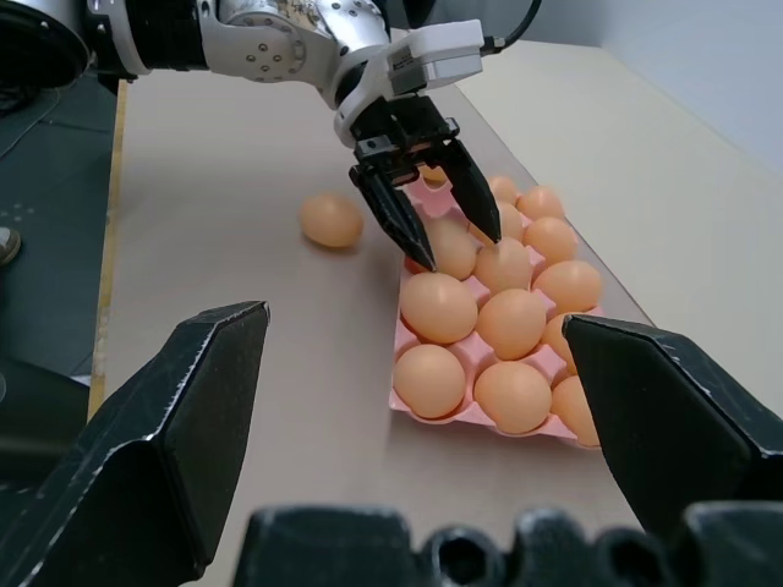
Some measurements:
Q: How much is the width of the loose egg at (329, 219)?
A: Around 4.8 centimetres across.
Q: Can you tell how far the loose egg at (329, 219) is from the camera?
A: Around 34.3 centimetres.
